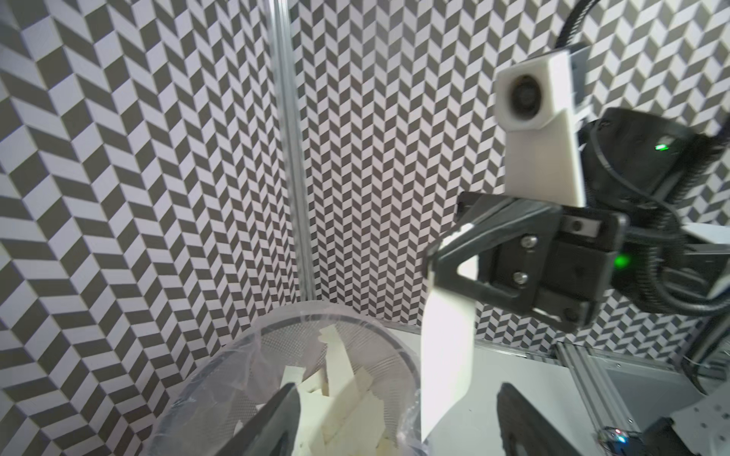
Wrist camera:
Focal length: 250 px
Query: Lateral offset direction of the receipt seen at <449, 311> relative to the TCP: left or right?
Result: right
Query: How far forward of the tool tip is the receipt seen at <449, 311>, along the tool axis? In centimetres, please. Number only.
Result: 6
